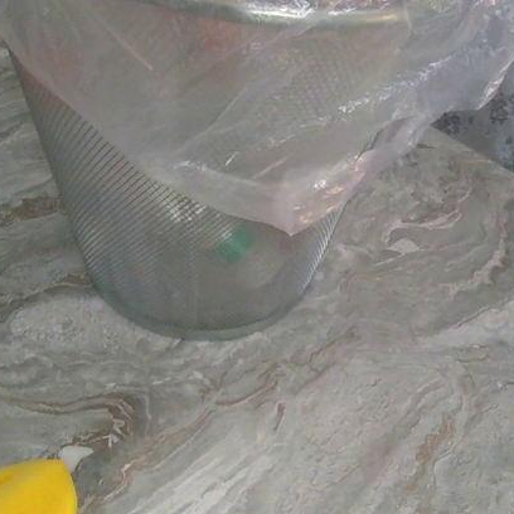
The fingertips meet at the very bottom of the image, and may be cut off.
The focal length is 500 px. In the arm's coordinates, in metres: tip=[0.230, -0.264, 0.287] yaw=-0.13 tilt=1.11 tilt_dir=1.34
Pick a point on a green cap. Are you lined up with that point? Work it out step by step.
Green cap: at (234, 242)
Going straight down, the gripper lands: below the picture
Offset right in the picture ≈ -0.027 m
Offset up in the picture ≈ 0.199 m
Picture right, in the arm's axes = (cos(yaw), sin(yaw)) = (cos(-0.13), sin(-0.13)) = (0.992, -0.130)
Picture up, in the arm's axes = (-sin(yaw), cos(yaw)) = (0.130, 0.992)
Move = offset right × picture right + offset up × picture up = -0.027 × (0.992, -0.130) + 0.199 × (0.130, 0.992) = (-0.001, 0.201) m
Goal = tip + move = (0.230, -0.264) + (-0.001, 0.201) = (0.229, -0.063) m
Distance to move = √((-0.001)² + 0.201²) = 0.201 m
Lined up (within 0.02 m)? 0.201 ≥ 0.02, so no
